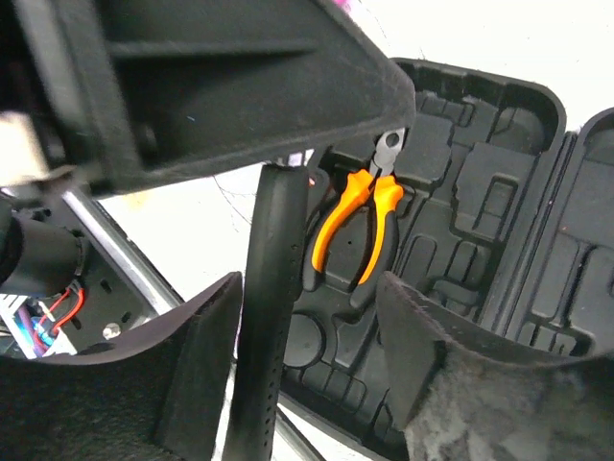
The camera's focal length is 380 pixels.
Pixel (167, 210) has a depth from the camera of 33.1 cm.
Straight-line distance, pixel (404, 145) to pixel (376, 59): 17.8 cm.
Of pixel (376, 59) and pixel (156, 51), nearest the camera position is pixel (156, 51).
